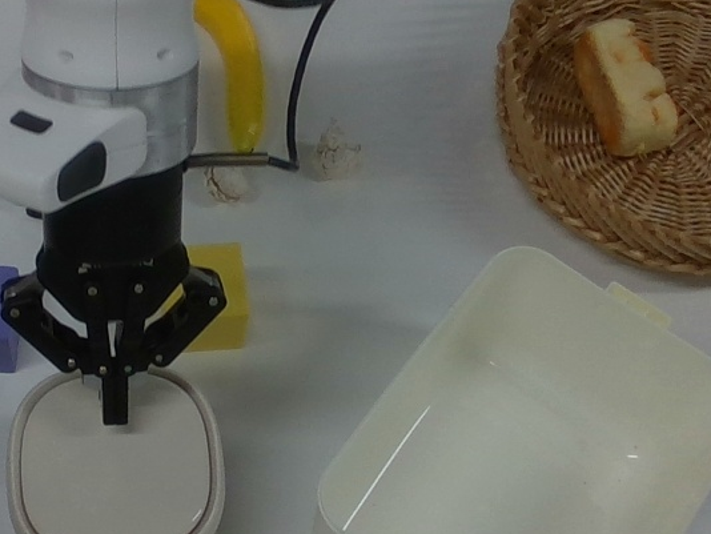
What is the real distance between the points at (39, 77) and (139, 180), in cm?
7.4
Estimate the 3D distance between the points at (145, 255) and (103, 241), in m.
0.024
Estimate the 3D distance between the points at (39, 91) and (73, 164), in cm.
4.8
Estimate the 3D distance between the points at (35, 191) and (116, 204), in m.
0.068
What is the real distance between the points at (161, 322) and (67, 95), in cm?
17.8
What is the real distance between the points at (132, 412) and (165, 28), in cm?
24.8
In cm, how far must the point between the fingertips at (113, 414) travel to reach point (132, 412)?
1.5
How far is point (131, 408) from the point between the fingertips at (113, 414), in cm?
1.6
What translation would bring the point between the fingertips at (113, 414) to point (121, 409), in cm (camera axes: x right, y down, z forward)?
0.6, -0.5, -1.6
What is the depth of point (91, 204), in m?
0.590
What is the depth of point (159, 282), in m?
0.650
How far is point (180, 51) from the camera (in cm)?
55.7
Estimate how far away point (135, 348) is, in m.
0.671
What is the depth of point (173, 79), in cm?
55.9
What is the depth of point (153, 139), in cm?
56.9
